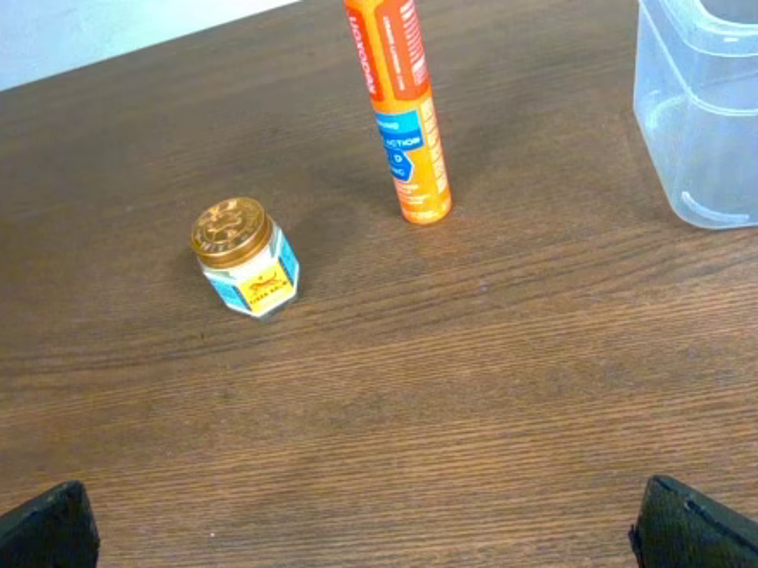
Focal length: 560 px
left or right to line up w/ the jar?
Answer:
Left
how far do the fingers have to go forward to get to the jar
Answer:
17.7 cm
